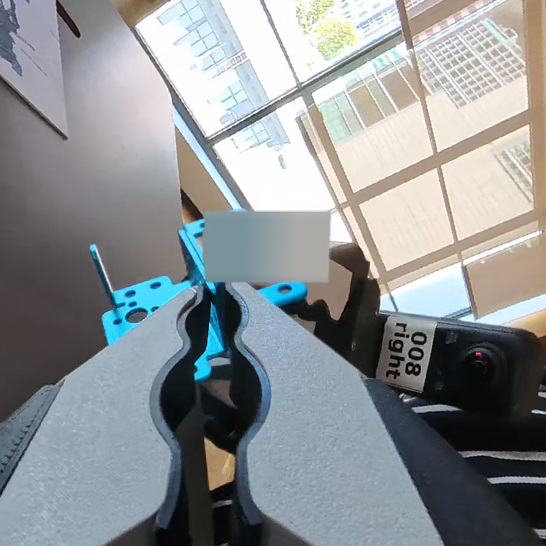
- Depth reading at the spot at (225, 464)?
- Somewhere near 35.7 in.
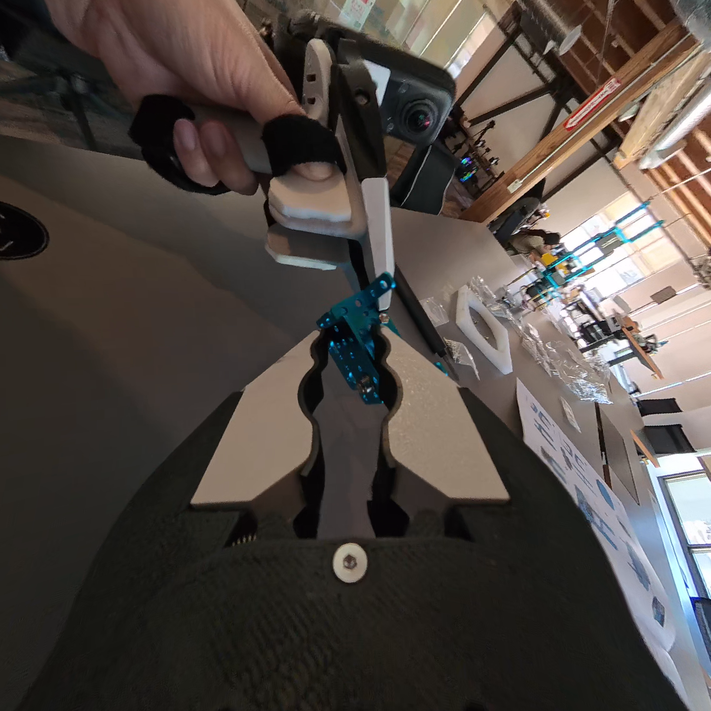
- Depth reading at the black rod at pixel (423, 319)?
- Somewhere near 13.4 in.
